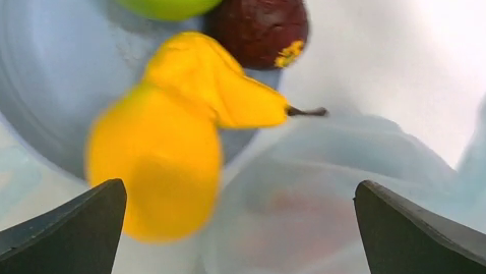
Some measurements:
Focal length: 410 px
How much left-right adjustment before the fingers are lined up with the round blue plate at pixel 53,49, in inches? Left: 3.9 in
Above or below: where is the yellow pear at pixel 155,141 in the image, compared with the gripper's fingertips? Above
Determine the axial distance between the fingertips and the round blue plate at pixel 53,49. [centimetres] Around 9.5 cm
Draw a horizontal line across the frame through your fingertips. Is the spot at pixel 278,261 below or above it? Below
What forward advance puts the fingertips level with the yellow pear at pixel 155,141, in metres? Around 0.034 m
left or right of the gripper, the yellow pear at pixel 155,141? Left
